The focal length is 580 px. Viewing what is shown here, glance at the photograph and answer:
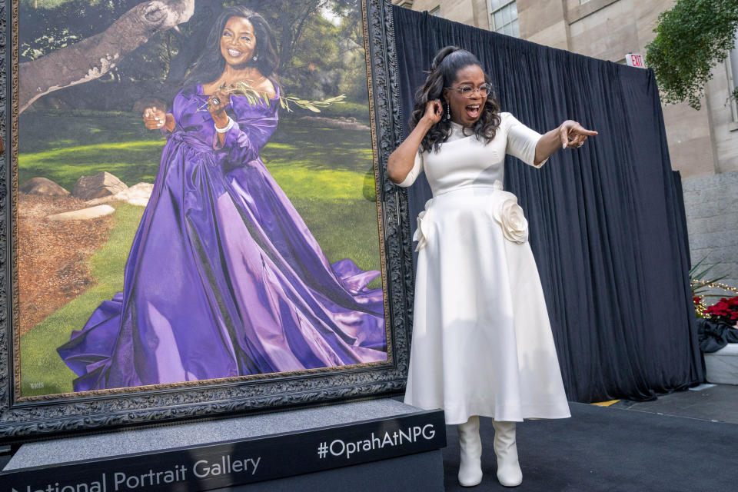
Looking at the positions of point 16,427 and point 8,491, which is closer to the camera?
point 8,491

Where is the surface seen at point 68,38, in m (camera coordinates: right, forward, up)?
(-1.29, 2.48, 0.89)

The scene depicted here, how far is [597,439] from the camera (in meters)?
2.95

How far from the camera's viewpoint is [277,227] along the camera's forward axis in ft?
8.94

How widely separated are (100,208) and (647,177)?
4.97m

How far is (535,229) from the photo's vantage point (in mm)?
4559

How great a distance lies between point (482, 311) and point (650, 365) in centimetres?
364

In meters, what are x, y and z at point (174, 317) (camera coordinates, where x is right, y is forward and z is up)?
(-0.84, 2.47, -0.31)

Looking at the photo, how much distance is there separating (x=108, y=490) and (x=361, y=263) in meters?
1.51

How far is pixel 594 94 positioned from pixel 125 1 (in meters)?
4.19

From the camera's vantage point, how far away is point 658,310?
17.4ft

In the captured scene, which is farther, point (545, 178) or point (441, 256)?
point (545, 178)

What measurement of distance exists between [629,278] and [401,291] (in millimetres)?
3117

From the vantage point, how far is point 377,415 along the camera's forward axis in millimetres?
2252

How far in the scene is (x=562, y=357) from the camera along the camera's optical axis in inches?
177

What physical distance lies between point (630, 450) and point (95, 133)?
2.82 metres

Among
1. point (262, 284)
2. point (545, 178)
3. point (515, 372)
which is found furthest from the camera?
point (545, 178)

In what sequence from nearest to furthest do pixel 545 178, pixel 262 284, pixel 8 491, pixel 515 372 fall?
pixel 8 491 < pixel 515 372 < pixel 262 284 < pixel 545 178

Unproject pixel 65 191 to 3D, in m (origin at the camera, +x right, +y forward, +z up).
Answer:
(-1.27, 2.41, 0.23)

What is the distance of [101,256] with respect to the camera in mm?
2418

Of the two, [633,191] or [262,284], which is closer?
[262,284]

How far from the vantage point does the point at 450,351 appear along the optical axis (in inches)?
89.8

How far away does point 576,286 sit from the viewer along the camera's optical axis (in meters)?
4.77
